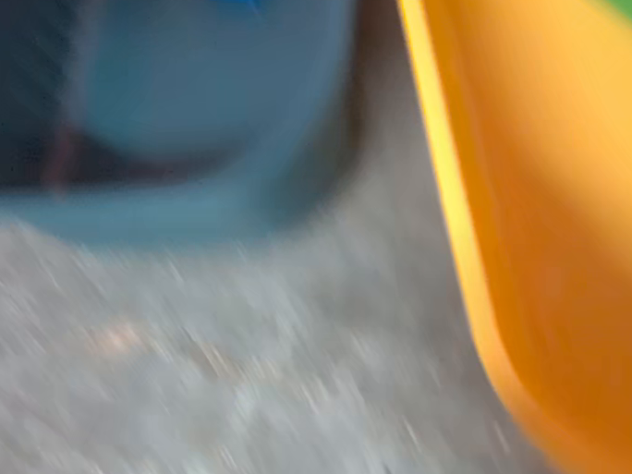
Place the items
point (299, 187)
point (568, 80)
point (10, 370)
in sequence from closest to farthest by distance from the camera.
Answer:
point (299, 187), point (568, 80), point (10, 370)

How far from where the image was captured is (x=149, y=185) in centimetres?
26.6

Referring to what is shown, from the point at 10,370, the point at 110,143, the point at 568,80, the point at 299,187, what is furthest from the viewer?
the point at 110,143

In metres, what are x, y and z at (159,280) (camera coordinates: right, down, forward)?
(-0.065, 0.017, 0.251)

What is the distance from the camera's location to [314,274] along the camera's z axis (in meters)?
0.235

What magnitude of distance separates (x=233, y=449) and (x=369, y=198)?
0.100 metres

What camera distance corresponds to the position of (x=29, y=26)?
0.278 m

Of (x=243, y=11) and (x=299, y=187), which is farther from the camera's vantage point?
(x=243, y=11)

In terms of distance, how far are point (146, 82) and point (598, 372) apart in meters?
0.216

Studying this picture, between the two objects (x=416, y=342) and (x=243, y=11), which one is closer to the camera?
(x=416, y=342)

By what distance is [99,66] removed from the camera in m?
0.298

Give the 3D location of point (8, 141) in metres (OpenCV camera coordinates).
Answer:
(-0.133, -0.038, 0.261)

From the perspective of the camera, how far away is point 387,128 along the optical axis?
0.249 metres

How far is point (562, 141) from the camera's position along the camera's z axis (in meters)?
0.224

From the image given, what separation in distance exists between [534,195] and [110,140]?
180 mm

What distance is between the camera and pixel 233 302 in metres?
0.239

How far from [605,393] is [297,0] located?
0.191 m

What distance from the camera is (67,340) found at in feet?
0.828

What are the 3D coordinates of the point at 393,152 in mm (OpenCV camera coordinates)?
(28, -30, 245)

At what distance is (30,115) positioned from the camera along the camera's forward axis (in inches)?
10.80

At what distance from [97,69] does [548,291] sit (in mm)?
222

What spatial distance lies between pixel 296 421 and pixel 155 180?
115 millimetres
